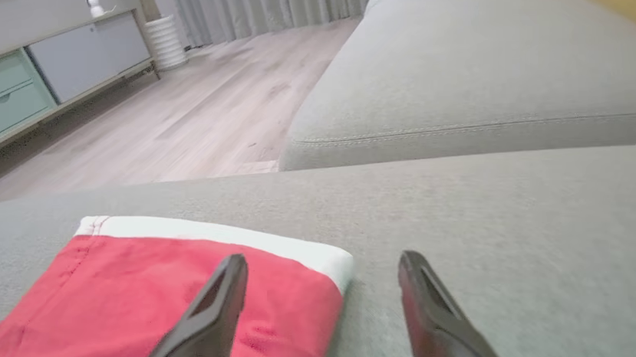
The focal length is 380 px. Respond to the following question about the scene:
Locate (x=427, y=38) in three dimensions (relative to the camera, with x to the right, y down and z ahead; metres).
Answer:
(0.188, -0.238, 0.689)

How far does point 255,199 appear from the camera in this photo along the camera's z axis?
0.31 metres

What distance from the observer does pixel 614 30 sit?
564 millimetres

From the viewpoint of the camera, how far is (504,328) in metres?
0.16

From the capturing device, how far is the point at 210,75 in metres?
2.69

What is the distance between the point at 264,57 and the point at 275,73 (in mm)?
538

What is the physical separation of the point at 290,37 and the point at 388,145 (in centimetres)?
301.4

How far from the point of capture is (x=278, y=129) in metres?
1.53

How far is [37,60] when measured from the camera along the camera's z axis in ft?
6.69

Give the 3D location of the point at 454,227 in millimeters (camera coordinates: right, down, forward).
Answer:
(82, 29, 225)

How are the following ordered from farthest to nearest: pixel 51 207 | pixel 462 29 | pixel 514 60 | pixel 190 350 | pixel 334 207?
pixel 462 29, pixel 514 60, pixel 51 207, pixel 334 207, pixel 190 350

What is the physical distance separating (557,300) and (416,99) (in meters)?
0.38

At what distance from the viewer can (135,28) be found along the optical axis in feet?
9.04

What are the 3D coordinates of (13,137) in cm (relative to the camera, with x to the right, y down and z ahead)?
(-151.8, -20.6, 189.3)

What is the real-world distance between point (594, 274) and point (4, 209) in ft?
1.92

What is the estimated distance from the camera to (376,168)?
0.33m

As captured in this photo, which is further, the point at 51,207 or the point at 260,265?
the point at 51,207

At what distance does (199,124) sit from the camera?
1802 millimetres

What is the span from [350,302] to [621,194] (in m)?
0.18

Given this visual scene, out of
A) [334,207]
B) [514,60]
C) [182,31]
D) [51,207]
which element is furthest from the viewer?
[182,31]

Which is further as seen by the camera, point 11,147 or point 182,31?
point 182,31

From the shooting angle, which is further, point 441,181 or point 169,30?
point 169,30

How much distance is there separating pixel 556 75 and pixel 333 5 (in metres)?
3.29
